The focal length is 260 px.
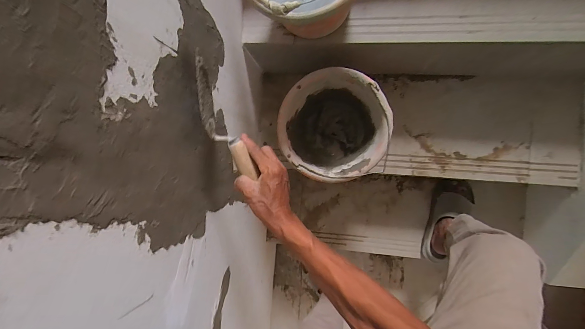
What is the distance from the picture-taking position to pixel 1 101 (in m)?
0.177

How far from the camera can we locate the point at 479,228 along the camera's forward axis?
0.506 metres

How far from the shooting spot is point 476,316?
36.1 cm

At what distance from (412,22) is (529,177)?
487 millimetres

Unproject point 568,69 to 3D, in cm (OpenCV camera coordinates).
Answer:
(62.1, -21.3, 57.5)

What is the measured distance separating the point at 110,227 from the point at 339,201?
0.727 m

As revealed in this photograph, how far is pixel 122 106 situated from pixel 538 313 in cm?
58.5

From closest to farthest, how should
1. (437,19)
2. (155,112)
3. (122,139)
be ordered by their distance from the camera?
(122,139) → (155,112) → (437,19)

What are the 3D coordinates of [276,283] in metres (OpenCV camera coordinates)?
(-0.069, 0.513, 1.102)

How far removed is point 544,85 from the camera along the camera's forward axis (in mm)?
610

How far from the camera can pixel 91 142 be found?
245 millimetres

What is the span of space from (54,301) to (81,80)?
195 millimetres

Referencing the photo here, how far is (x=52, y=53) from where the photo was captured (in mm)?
206

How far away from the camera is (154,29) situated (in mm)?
319

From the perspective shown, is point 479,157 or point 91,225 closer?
point 91,225

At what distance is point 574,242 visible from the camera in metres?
0.626

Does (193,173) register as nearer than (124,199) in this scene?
No

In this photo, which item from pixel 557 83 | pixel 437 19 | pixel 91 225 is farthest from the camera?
pixel 557 83

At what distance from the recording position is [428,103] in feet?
2.297

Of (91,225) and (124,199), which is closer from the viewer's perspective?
(91,225)

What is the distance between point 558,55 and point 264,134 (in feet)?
2.357

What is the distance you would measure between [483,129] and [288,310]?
0.975m

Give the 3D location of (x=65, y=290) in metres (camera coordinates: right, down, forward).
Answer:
(-0.204, 0.114, 0.230)
